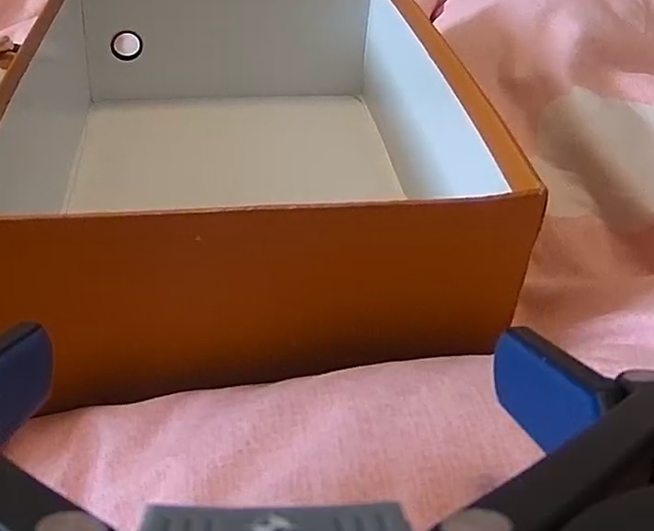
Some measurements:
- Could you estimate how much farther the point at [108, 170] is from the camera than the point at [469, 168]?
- 4.7 inches
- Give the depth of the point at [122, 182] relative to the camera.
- 17.0 inches
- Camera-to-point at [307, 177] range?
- 17.8 inches
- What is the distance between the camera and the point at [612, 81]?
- 16.4 inches
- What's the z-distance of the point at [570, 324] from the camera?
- 11.1 inches
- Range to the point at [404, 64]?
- 16.5 inches
